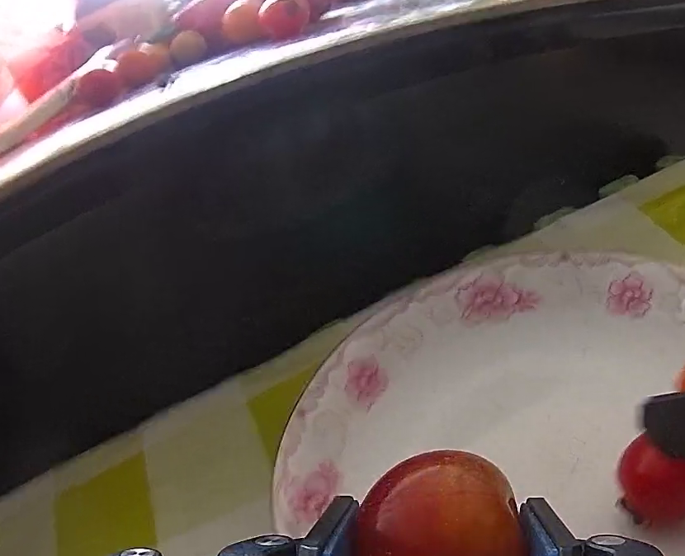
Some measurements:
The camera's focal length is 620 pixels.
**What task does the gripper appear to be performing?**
Handling fruit at a plate

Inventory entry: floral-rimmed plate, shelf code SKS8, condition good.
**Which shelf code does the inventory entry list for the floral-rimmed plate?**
The inventory entry lists the shelf code SKS8.

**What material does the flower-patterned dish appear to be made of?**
Glazed ceramic or porcelain

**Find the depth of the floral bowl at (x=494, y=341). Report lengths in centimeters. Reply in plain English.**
In this image, the depth of the floral bowl at (x=494, y=341) is roughly 24.5 centimeters.

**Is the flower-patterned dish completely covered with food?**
No, much of it is bare.

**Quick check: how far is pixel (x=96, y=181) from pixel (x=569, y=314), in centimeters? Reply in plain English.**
The estimated distance from pixel (x=569, y=314) to pixel (x=96, y=181) is 19.9 centimeters.

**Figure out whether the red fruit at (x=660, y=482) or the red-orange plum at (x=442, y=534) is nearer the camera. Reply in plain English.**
Of the red fruit at (x=660, y=482) and the red-orange plum at (x=442, y=534), the one nearer the lens is the red-orange plum.

